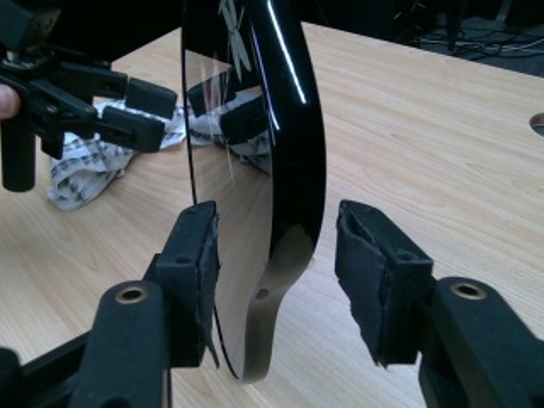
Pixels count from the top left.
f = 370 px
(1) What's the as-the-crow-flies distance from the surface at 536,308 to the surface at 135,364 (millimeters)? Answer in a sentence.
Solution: That's roughly 286 mm.
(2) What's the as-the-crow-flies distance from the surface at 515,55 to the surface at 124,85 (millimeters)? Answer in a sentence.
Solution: That's roughly 1936 mm.
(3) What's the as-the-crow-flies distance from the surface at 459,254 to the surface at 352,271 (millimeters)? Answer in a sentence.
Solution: That's roughly 234 mm.
